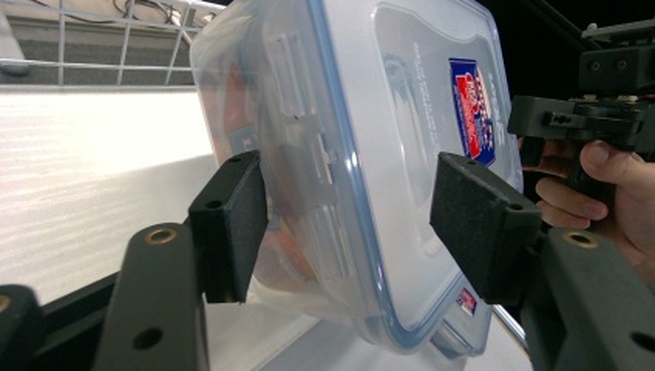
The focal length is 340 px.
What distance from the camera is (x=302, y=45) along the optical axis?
0.325 ft

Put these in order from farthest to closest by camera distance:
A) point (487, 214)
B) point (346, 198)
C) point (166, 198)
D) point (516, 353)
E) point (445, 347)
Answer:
point (516, 353), point (445, 347), point (166, 198), point (346, 198), point (487, 214)

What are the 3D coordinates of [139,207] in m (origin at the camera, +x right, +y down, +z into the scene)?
(-0.197, 0.023, 0.349)

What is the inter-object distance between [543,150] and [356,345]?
280 mm

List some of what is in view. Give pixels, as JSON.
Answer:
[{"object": "box", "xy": [363, 178]}]

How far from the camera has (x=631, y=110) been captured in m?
0.21

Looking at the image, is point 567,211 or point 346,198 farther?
point 567,211

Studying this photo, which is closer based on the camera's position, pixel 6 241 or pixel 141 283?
pixel 141 283

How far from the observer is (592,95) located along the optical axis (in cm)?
26.6

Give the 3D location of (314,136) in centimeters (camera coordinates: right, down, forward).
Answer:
(-0.4, -1.5, 10.3)

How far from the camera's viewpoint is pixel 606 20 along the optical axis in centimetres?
88.1

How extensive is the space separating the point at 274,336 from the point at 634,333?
31.9 centimetres

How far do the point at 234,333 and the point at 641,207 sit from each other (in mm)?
333

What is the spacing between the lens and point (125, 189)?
1.158 ft

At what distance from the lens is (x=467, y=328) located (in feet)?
1.39

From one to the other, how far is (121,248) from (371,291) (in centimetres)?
29.3

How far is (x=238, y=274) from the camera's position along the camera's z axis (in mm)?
81

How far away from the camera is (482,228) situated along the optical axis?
0.275 feet
